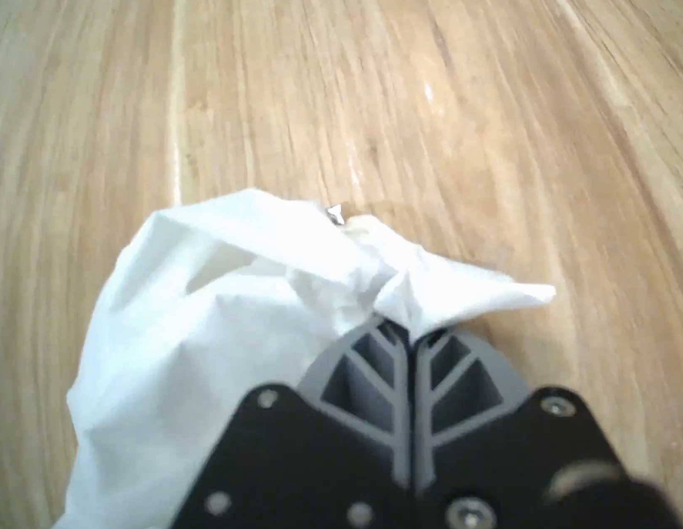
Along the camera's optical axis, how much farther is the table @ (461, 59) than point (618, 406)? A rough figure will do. Approximately 39 mm.
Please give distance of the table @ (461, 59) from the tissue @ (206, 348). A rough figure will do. Approximately 134 mm.
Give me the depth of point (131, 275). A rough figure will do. Approximately 131 mm.
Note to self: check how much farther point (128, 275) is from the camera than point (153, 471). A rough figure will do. Approximately 21 mm.
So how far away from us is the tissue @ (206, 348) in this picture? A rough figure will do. Approximately 118 mm.
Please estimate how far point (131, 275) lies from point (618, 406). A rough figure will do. Approximately 150 mm.
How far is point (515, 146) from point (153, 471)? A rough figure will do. Approximately 147 mm.
